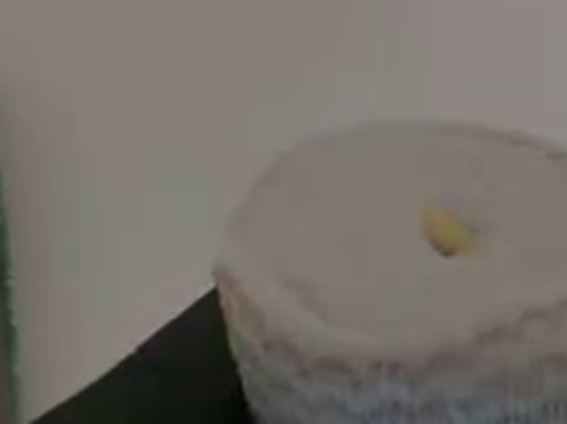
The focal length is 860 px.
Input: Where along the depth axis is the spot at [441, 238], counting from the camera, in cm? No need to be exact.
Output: 8 centimeters.
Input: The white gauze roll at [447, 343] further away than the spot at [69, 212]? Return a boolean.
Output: False
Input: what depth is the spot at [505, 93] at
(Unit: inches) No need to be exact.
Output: 7 inches.
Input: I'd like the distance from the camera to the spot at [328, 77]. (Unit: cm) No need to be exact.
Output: 18 centimeters.
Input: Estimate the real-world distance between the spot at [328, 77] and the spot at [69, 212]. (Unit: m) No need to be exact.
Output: 0.06 meters.
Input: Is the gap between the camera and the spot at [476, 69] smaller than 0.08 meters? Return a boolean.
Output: False
